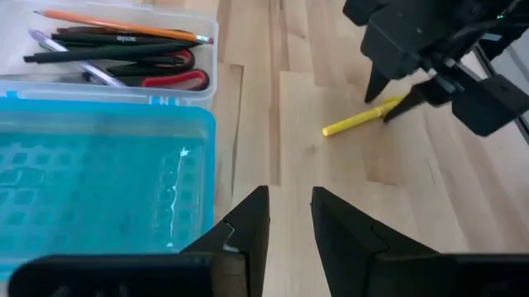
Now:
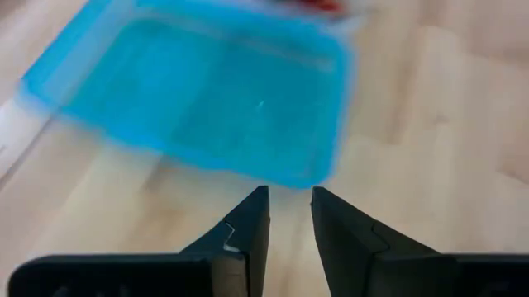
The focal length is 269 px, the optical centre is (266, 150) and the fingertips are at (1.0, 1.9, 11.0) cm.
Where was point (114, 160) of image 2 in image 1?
out of view
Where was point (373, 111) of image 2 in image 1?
[252, 157]
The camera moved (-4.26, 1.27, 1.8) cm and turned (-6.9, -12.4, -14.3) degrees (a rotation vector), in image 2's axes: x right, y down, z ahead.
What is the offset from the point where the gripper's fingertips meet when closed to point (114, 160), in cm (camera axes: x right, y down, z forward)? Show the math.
Same point in image 1: out of view, so can't triangulate
Estimated depth: about 21.7 cm
Right of the camera = (x - centre x) * depth / focal length = (114 - 266) * 21.7 / 269 = -12.3 cm
Down from the camera = (y - centre y) * depth / focal length = (160 - 150) * 21.7 / 269 = 0.8 cm
From the fingertips = (right, down, depth) - fingertips = (-12.3, 0.8, 21.7) - (1.0, 1.9, 11.0) = (-13.3, -1.1, 10.7) cm
Between the fingers? no
